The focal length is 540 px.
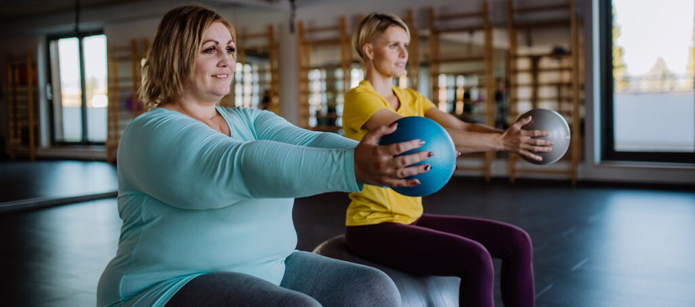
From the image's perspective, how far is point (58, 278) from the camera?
2.82 metres

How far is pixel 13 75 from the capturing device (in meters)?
6.56

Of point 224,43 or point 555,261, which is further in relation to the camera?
point 555,261

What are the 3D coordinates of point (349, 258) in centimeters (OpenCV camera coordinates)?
(1, 35, 178)

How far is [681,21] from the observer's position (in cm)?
600

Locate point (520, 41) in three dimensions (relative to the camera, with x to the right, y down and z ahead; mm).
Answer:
(2240, -1442, 6984)

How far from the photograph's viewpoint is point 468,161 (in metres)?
7.00

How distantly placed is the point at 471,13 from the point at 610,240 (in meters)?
3.98

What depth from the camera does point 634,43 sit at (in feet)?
20.5

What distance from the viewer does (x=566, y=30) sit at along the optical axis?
664 cm

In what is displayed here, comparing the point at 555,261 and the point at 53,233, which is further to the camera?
the point at 53,233

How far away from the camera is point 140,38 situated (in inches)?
353

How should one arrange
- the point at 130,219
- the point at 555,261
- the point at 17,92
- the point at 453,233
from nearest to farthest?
the point at 130,219 → the point at 453,233 → the point at 555,261 → the point at 17,92

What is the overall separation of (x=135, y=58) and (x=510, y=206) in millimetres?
6948

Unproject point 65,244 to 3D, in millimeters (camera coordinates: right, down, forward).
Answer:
(-1854, 600, 3555)

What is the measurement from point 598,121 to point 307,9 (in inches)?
165

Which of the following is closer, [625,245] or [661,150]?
[625,245]

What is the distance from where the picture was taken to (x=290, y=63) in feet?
26.3

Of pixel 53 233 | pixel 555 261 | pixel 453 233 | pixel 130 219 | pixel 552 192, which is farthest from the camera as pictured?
pixel 552 192

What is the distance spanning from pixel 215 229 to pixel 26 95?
7.97 metres

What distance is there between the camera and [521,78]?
9.82 m

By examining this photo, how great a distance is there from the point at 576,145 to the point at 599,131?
0.42 meters

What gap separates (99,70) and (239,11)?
222cm
